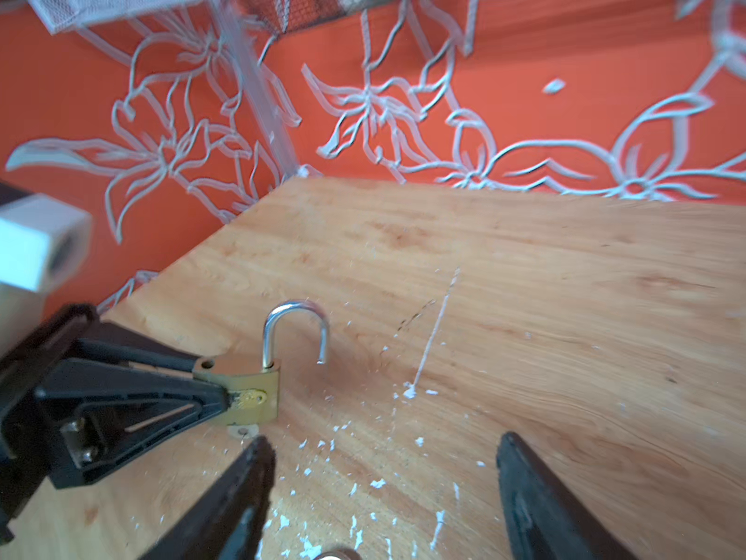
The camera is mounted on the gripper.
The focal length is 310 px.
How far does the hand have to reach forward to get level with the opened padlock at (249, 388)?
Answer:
8.0 centimetres
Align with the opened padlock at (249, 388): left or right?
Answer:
left
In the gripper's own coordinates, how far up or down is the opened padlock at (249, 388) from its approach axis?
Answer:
5.8 centimetres down
